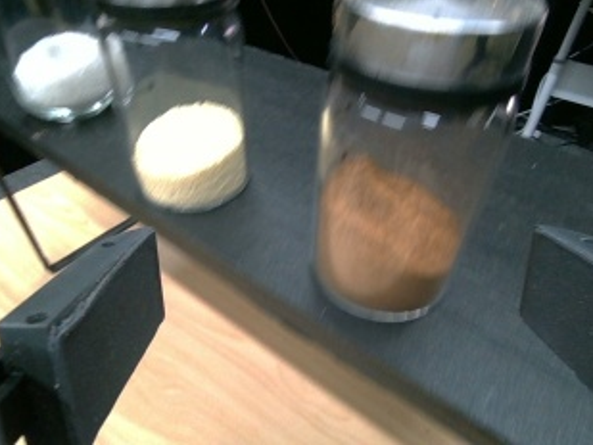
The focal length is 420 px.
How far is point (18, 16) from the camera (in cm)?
23.6
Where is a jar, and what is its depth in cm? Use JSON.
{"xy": [169, 25], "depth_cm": 15.9}
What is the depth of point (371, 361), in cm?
14.2
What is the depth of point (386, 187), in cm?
13.0
